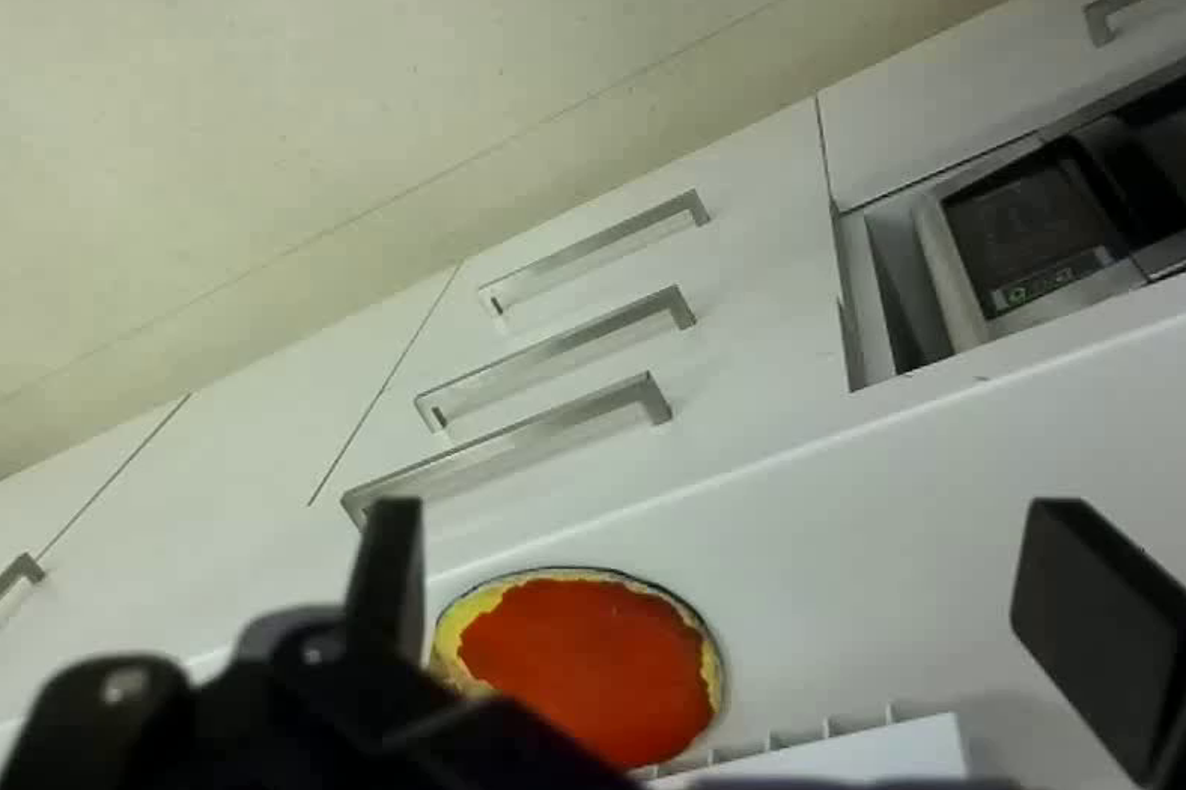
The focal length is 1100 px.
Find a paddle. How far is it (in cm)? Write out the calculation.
Location: (587, 667)
Opposite edges: (466, 592), (718, 715)
Span in the image = √((718 − 466)² + (715 − 592)²) = 280 px
True span ≈ 16.2 cm
Depth = focal length × true span / span in the image = 1100 × 16.2 / 280 = 63.6 cm
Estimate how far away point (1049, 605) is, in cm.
15.2
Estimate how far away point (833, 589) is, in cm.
59.3
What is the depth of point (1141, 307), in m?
0.511
